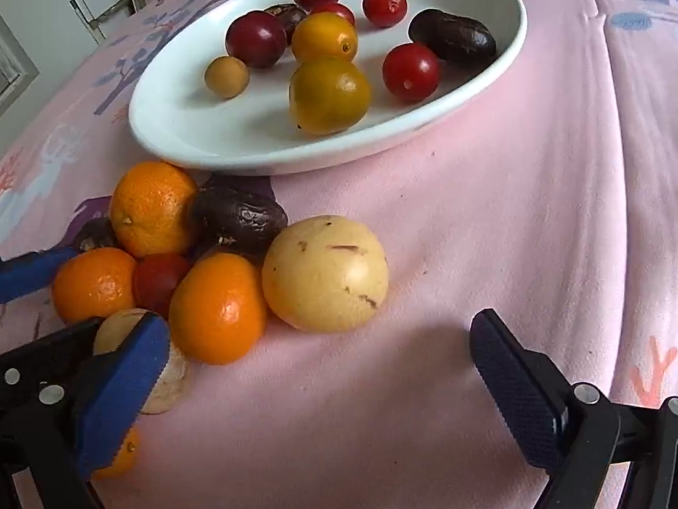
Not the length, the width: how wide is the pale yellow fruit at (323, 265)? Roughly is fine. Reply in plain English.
That'd be about 41 mm.
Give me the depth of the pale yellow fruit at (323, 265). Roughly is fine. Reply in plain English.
Roughly 116 mm.
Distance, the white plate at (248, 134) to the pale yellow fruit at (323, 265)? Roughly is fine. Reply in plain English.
The distance is about 112 mm.
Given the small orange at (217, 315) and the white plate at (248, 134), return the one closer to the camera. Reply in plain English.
The small orange is closer to the camera.
